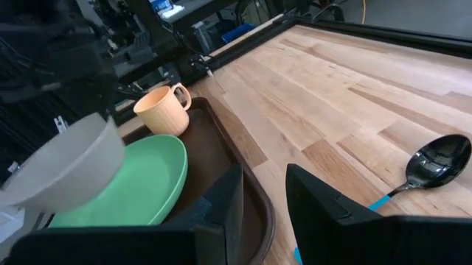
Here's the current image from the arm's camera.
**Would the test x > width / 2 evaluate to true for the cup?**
no

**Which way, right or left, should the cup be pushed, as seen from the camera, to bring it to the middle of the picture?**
right

